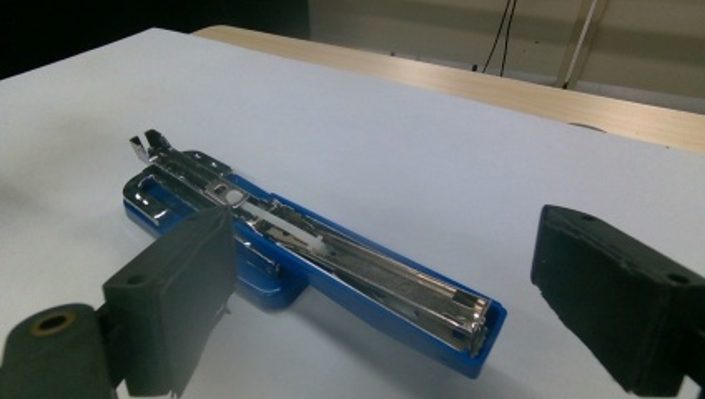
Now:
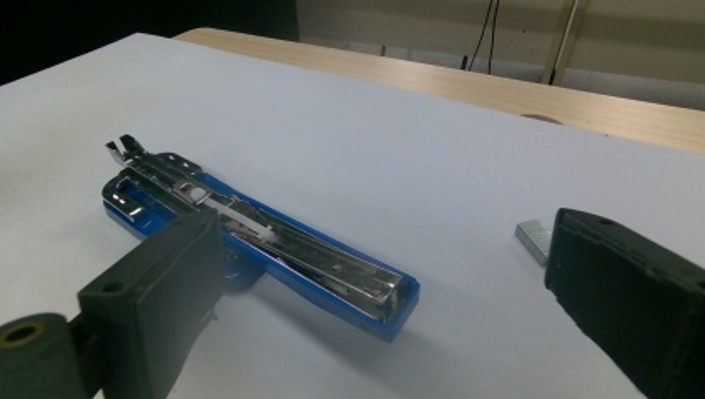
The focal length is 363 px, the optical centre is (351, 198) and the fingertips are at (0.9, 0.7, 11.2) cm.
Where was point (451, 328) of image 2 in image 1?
[526, 359]
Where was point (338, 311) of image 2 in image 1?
[408, 338]
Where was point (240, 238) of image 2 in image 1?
[287, 249]
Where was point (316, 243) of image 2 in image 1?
[377, 257]
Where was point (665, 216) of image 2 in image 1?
out of view
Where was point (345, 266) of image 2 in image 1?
[415, 286]
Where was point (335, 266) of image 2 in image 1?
[403, 286]
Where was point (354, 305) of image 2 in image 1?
[431, 332]
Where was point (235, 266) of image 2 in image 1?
[276, 280]
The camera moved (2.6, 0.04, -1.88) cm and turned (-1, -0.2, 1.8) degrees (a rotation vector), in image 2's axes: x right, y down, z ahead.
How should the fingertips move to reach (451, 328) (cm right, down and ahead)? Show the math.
In image 1: (526, 359)
Lens distortion: small
With the camera's turn undone = (526, 359) rotated by (1, 0.2, -1.8) degrees = (531, 346)
Shift in x = 531 − 451 = 80 px
Pixels from centre = 531 − 351 = 180 px
Depth = (focal length × move right − pixels from centre × move ahead) / shift = (363 × 2.6 − 180 × (-1.88)) / 80 = (943.8 − (-338.4)) / 80 = 1282.2 / 80 = 16.0 cm
Right of the camera = (x − centre x) × depth / focal length = (451 − 351) × 16.0 / 363 = 4.4 cm
Down from the camera = (y − centre y) × depth / focal length = (328 − 198) × 16.0 / 363 = 5.7 cm
From the fingertips = (right, down, depth) − fingertips = (4.4, 5.7, 16.0) − (0.9, 0.7, 11.2) = (3.5, 5.0, 4.8) cm
Between the fingers? no
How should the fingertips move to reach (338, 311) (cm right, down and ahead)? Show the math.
In image 1: (408, 338)
Lens distortion: small
With the camera's turn undone = (408, 338) rotated by (1, 0.2, -1.8) degrees = (413, 329)
Shift in x = 413 − 338 = 75 px
Pixels from centre = 413 − 351 = 62 px
Depth = (focal length × move right − pixels from centre × move ahead) / shift = (363 × 2.6 − 62 × (-1.88)) / 75 = (943.8 − (-116.56)) / 75 = 1060.36 / 75 = 14.1 cm
Right of the camera = (x − centre x) × depth / focal length = (338 − 351) × 14.1 / 363 = -0.5 cm
Down from the camera = (y − centre y) × depth / focal length = (311 − 198) × 14.1 / 363 = 4.4 cm
From the fingertips = (right, down, depth) − fingertips = (-0.5, 4.4, 14.1) − (0.9, 0.7, 11.2) = (-1.4, 3.7, 2.9) cm
Between the fingers? no
